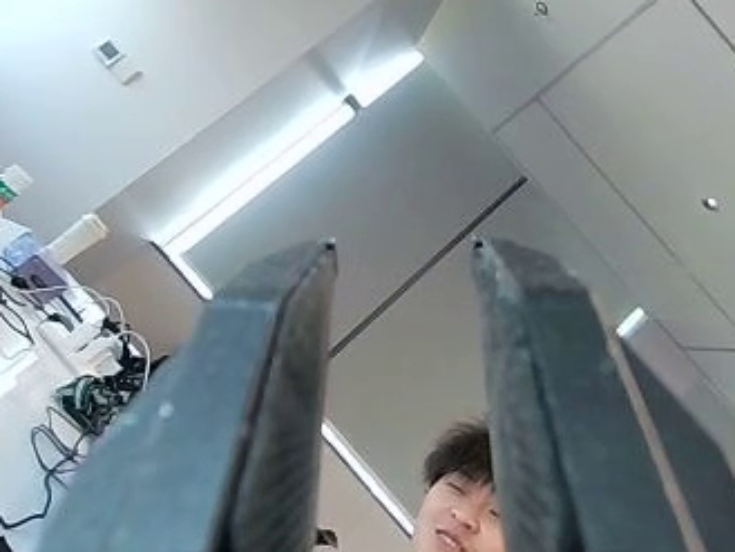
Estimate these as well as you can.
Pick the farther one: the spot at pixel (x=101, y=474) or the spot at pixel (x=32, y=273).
The spot at pixel (x=32, y=273).
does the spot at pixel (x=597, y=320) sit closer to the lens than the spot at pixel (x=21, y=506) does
Yes.
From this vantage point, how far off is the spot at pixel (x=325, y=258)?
Approx. 9.1 cm.
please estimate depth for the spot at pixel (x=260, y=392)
Approx. 6.8 cm.
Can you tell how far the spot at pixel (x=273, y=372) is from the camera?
Approx. 7.1 cm.
